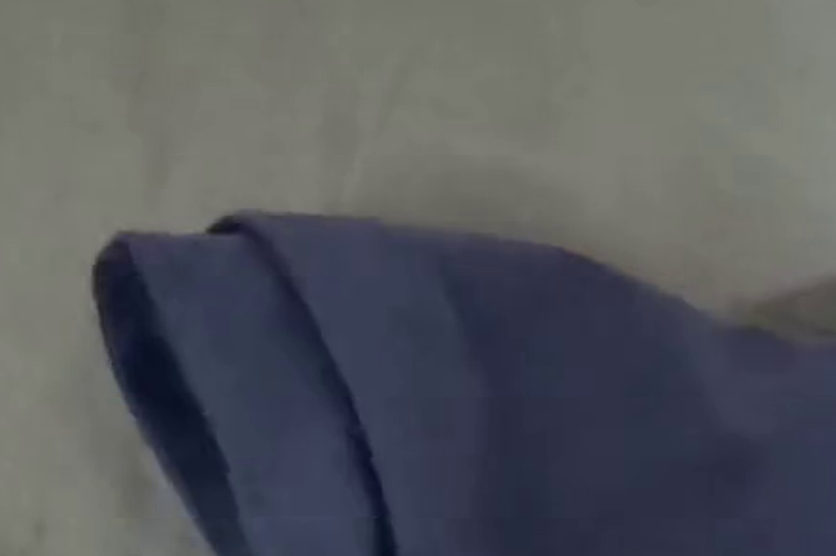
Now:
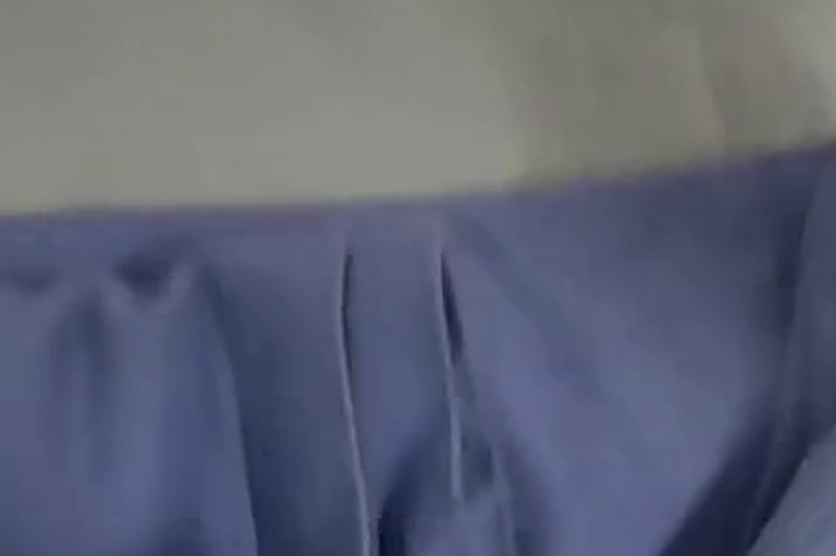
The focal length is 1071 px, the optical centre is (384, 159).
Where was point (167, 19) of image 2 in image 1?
out of view
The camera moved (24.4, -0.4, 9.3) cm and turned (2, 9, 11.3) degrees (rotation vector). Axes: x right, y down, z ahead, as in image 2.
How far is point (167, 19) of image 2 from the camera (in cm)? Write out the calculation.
Match in image 1: out of view, so can't triangulate
Depth ≈ 21.3 cm
